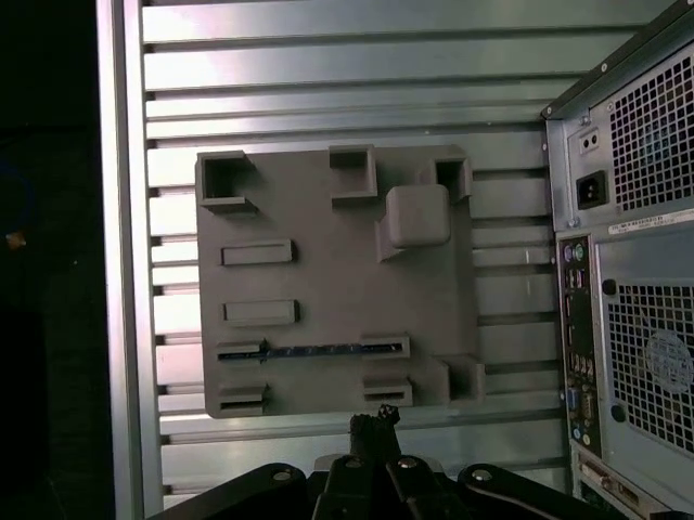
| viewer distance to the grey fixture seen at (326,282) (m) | 0.339 |
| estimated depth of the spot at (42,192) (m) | 1.151 |
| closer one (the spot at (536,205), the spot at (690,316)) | spot at (690,316) |
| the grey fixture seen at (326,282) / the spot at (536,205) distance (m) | 0.183 |
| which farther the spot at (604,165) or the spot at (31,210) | spot at (31,210) |
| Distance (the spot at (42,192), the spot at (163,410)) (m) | 1.102 |
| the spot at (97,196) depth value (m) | 1.149 |
